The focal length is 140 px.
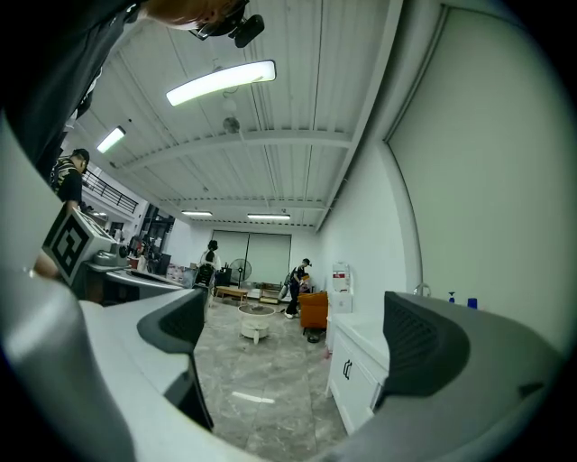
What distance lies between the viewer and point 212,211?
13.288ft

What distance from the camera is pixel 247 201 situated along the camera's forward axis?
10.888ft

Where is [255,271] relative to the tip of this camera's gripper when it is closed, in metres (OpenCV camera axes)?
(-1.169, 1.417, 4.359)

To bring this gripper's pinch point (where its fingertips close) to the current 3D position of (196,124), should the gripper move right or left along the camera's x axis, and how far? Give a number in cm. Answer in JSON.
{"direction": "left", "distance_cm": 126.9}

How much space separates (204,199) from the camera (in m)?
3.404

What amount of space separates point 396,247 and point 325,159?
1.670 metres

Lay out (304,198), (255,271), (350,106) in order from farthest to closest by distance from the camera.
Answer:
(255,271)
(304,198)
(350,106)

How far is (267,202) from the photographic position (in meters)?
3.053

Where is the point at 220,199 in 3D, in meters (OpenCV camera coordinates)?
(-1.861, -0.764, 3.369)

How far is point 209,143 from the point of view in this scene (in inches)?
61.04

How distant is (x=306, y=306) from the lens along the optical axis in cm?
203.8

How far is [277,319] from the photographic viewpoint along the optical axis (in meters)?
2.574

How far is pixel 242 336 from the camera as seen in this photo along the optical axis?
1664 mm

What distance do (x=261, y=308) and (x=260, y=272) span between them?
2478 mm

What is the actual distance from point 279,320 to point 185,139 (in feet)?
12.249

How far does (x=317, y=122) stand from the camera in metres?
1.413

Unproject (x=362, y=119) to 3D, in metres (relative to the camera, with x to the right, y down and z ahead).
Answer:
(0.788, -1.175, 1.127)

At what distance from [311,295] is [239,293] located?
2.237m

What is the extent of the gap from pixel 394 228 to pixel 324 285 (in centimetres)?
295.3

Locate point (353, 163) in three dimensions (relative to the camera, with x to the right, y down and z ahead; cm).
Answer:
(97.4, -98.3, 184.3)

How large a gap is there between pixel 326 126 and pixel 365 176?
800 millimetres

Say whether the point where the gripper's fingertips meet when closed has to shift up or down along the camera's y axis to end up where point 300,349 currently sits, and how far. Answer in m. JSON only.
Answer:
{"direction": "down", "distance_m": 1.586}

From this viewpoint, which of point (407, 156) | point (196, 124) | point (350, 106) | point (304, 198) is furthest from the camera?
point (304, 198)

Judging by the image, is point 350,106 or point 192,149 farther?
point 192,149

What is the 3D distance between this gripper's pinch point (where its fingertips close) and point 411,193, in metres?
1.379

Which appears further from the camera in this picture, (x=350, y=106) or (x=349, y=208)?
(x=349, y=208)

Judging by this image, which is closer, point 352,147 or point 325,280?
point 352,147
